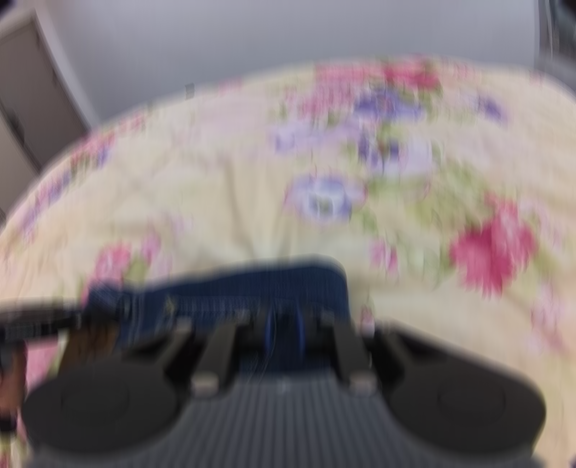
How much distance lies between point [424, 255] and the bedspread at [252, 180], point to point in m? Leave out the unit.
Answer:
0.20
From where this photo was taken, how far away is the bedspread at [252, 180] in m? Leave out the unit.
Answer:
0.30
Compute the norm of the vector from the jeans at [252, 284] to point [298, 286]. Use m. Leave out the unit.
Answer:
0.03
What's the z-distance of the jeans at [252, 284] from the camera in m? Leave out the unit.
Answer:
0.16
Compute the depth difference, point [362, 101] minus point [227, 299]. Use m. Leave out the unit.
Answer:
0.21
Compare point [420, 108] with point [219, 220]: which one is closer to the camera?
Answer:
point [219, 220]
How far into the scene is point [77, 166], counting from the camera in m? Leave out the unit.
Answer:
0.58
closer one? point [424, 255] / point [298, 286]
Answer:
point [298, 286]
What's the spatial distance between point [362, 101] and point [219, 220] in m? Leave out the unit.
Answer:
0.29
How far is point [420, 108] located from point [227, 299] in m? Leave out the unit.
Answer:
0.37
